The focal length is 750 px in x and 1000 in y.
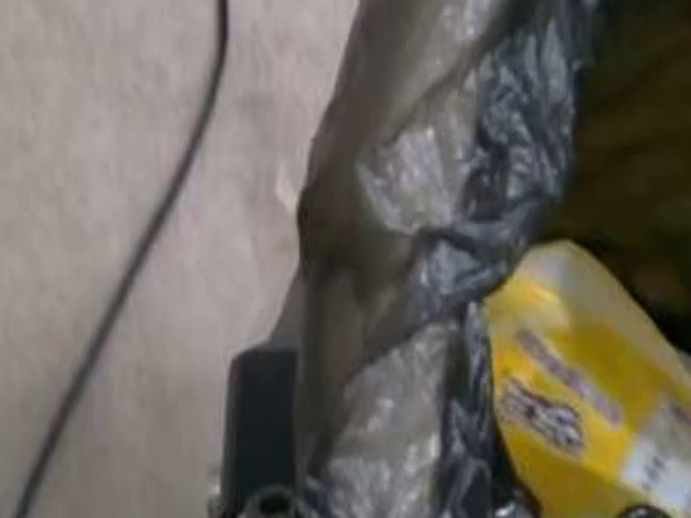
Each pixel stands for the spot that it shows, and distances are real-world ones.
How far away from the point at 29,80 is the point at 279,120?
177 mm

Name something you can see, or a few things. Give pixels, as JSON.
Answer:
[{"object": "yellow wrapper", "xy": [674, 452]}]

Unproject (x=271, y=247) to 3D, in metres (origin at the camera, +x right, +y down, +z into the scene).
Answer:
(-0.051, -0.005, 0.509)

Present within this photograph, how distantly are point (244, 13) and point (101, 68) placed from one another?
123 millimetres

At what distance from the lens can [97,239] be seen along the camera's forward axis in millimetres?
441

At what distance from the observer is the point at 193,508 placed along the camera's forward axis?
0.424 meters

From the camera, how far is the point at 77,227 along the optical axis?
43.5cm

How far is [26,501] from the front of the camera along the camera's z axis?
0.376 m

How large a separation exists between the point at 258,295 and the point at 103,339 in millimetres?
109

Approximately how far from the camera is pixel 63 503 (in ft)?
1.267

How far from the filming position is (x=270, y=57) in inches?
21.91

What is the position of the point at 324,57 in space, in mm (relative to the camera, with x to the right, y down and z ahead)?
(-18, -116, 587)

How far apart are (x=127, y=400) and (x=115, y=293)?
0.050m

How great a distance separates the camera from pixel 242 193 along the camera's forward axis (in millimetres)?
509

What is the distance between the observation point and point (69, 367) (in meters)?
0.410
